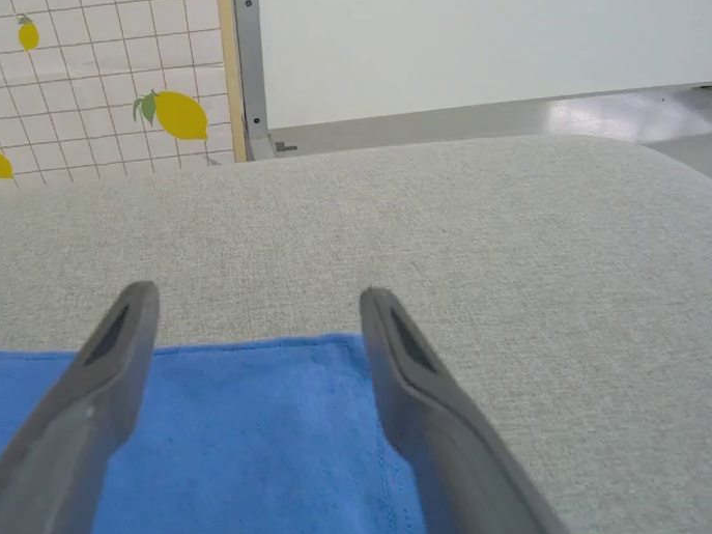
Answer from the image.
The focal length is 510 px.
1. what depth is the surface at [425, 165] at
15.0 in
2. what depth is the surface at [542, 46] at
43.2 in
3. Determine the additional camera distance of the surface at [505, 49] over the surface at [163, 257].
31.7 in
4. Looking at this photo, what's the depth of the surface at [432, 294]?
10.2 in
5. Length of the straight line joining the surface at [505, 49] and the surface at [557, 249]?
35.4 in
6. am i right that the surface at [557, 249] is further from camera than the surface at [222, 120]
Answer yes or no.
no
